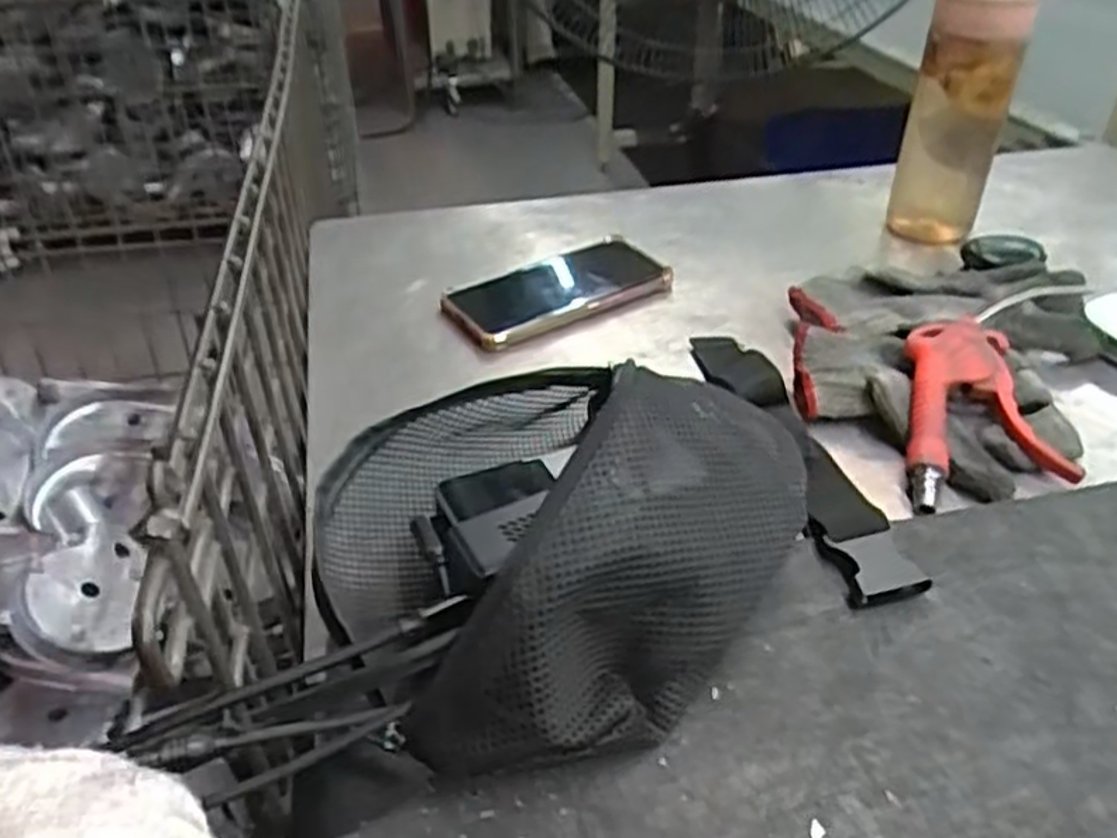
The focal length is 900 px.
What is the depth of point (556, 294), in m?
0.669
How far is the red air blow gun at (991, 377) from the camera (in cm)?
55.0
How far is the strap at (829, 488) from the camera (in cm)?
52.5
